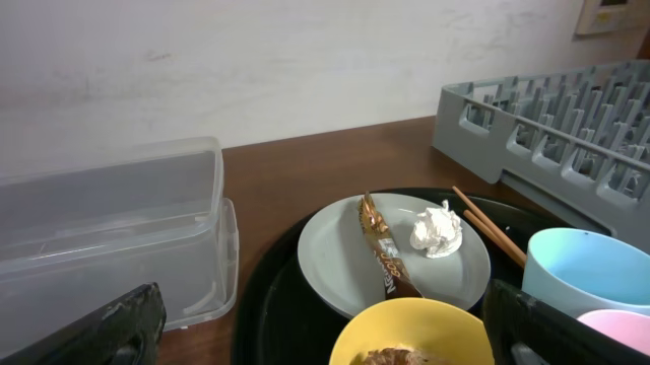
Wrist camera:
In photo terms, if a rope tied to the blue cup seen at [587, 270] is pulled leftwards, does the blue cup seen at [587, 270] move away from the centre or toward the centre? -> toward the centre
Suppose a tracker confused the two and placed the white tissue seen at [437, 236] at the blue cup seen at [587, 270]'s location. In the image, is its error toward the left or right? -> right
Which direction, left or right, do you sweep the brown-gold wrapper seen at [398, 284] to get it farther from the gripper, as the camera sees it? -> right
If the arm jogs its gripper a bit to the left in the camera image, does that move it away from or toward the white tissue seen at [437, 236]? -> away from
